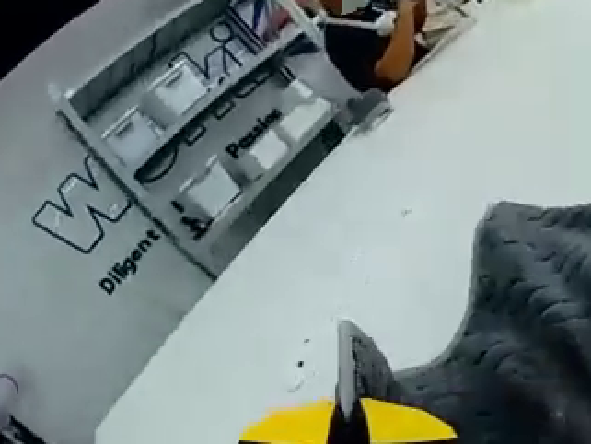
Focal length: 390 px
The vector from point <214, 260> to the white table at <575, 126> has a length of 2.4m.
The nearer to the camera, of point <131, 347> and the white table at <575, 126>, is the white table at <575, 126>.
Looking at point <214, 260> and point <376, 83>, the camera sits closer to point <376, 83>.
The distance from the camera to point <507, 4> comes out to 1.1m.
The z-distance from the camera to point <234, 233> is 2.7m.
From where the picture was taken, point <135, 293> is about 2.6m away.
